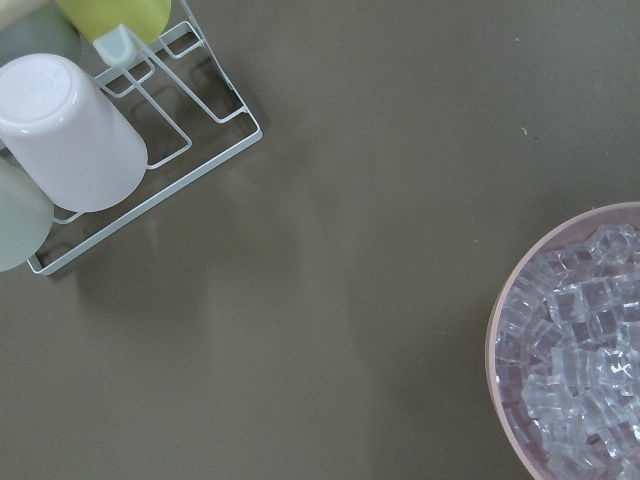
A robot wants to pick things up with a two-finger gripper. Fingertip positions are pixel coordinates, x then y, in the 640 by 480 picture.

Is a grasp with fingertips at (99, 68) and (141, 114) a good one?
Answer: Yes

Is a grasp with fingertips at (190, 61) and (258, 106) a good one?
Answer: No

